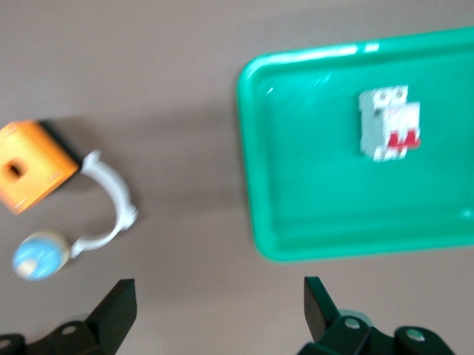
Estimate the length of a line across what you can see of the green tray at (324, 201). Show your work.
True span ≈ 26.2 cm
Edge pixels: (353, 43), (374, 252)
Span in pixels = sqrt((374 - 353)^2 + (252 - 43)^2) = 210 px
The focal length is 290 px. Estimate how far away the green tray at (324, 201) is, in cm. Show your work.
Depth = focal length * true span / span in pixels = 290 * 26.2 / 210 = 36.2 cm
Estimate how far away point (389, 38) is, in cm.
30.7
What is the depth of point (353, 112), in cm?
35.3
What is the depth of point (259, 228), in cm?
37.5
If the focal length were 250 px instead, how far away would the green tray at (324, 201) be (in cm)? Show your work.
Depth = focal length * true span / span in pixels = 250 * 26.2 / 210 = 31.2 cm
